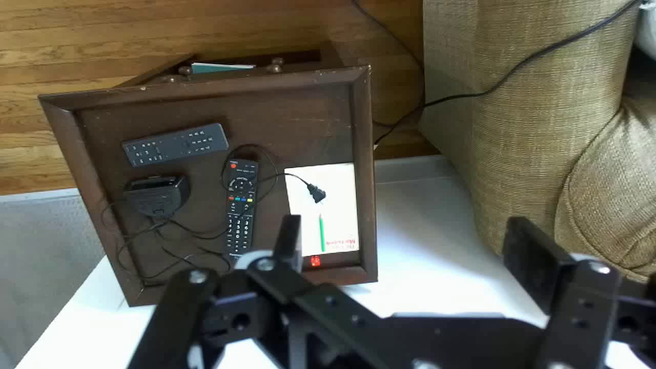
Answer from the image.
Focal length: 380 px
Point to a grey remote, then give the depth in mm. Not visible? Then just say 'absent'.

(176, 144), 618 millimetres

The black remote at (241, 204) less wide than 27 millimetres? Write 1 for yes and 0 for no. Not visible? Then just say 'absent'.

0

Is a notepad in the frame? Write 1 for yes and 0 for no.

1

